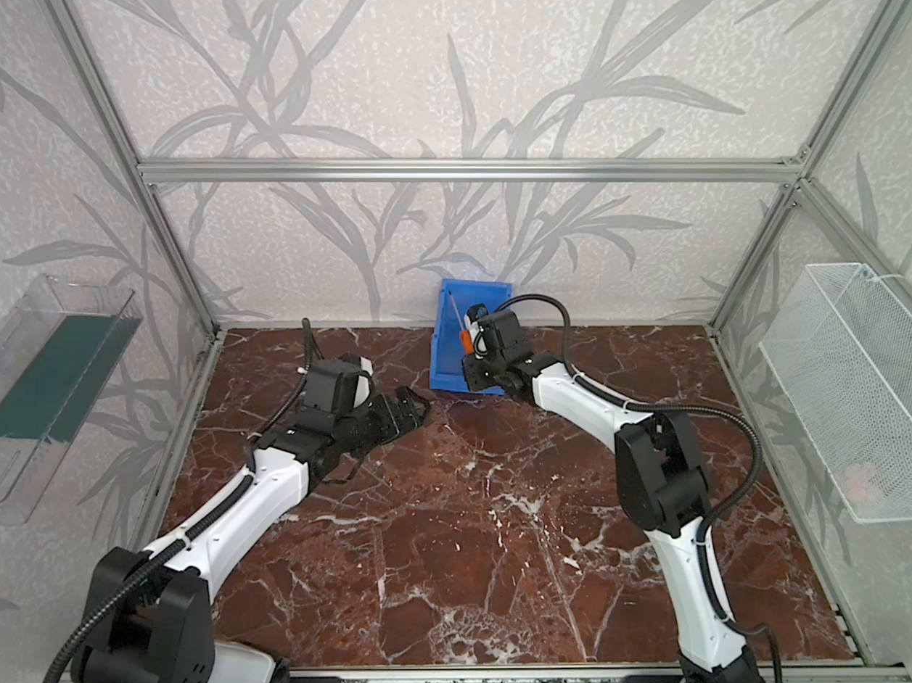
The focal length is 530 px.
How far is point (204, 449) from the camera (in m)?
1.032
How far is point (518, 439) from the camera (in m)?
1.042
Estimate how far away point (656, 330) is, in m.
1.236
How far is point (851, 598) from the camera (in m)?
0.891
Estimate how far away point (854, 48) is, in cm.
82.8
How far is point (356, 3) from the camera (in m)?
0.788
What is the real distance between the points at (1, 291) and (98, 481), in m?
0.346
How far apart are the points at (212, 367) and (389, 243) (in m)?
0.480
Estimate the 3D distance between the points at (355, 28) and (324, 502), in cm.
77.3
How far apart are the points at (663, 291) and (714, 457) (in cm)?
40.0
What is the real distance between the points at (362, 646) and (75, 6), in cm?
103.3
